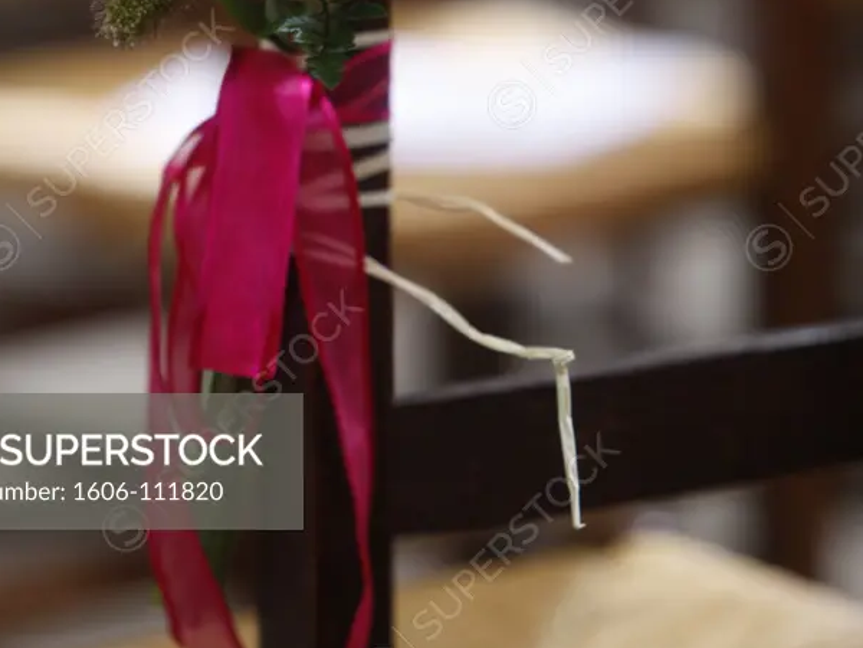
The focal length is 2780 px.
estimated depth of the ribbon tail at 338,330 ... 714 millimeters
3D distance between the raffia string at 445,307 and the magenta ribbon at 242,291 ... 57 millimeters
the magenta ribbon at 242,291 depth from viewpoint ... 693 millimeters
